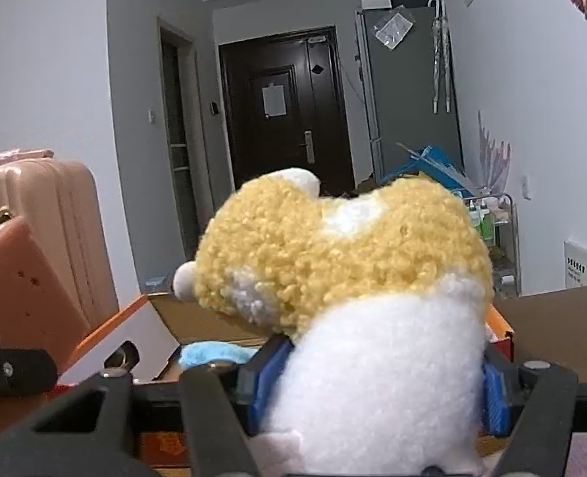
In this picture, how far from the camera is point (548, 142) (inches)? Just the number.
55.0
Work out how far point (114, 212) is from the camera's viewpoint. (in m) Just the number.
2.770
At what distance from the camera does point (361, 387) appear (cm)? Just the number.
9.9
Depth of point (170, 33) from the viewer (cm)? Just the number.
363.6
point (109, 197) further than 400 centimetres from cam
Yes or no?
No.
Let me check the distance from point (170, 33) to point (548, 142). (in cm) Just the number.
319.1
